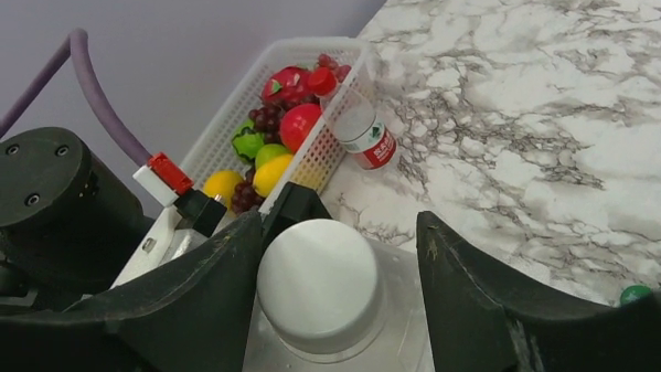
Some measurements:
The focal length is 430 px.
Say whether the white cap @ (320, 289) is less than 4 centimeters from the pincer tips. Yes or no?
yes

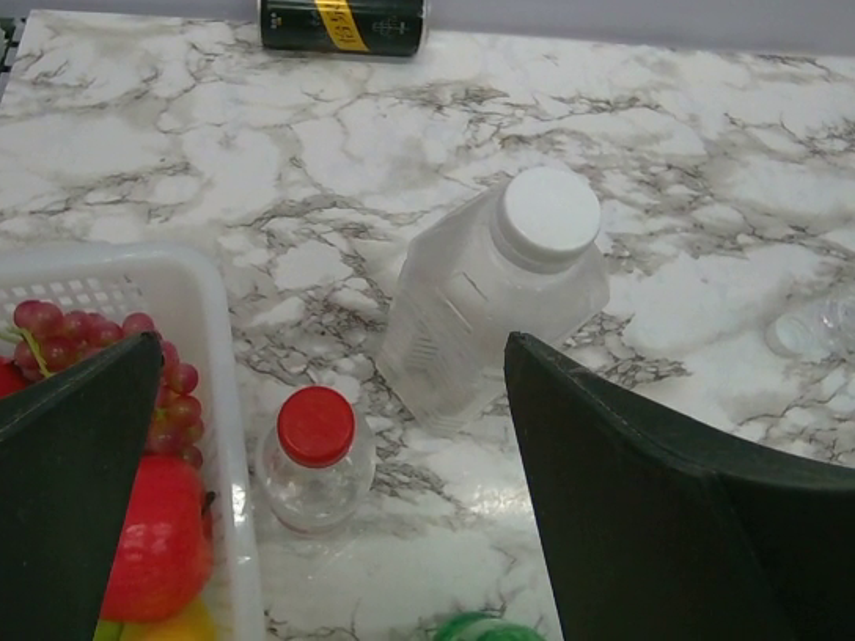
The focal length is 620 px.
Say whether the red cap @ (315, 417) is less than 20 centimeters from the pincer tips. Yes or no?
yes

